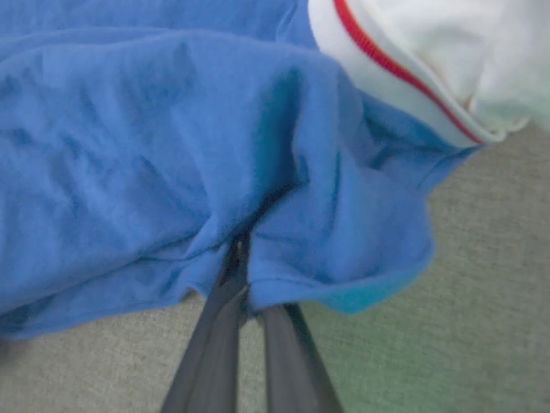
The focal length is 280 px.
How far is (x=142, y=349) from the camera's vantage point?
10.4cm

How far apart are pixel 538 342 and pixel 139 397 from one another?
0.13 m

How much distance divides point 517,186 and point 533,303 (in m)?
0.04

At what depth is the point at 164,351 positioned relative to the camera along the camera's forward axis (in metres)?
0.10

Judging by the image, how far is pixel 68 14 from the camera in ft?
0.46

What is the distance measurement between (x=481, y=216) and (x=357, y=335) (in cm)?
5.4

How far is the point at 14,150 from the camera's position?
11.4 cm

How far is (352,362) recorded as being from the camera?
0.09 m

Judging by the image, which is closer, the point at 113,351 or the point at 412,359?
the point at 412,359

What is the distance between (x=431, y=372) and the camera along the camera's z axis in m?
0.08

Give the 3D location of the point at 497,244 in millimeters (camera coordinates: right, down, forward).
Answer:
(68, 12, 88)

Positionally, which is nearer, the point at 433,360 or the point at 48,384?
the point at 433,360

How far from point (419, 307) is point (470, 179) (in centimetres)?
4.4

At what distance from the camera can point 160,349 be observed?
0.337 ft

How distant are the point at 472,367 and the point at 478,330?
1.1cm

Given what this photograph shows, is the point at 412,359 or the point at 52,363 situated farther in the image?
the point at 52,363

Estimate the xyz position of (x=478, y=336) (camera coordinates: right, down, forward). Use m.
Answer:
(0.060, 0.038, 0.083)

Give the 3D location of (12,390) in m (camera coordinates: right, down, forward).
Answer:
(-0.117, 0.082, 0.107)

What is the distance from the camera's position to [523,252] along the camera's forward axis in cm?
8.7

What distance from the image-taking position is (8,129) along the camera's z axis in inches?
4.59

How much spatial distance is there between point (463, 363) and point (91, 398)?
0.444ft
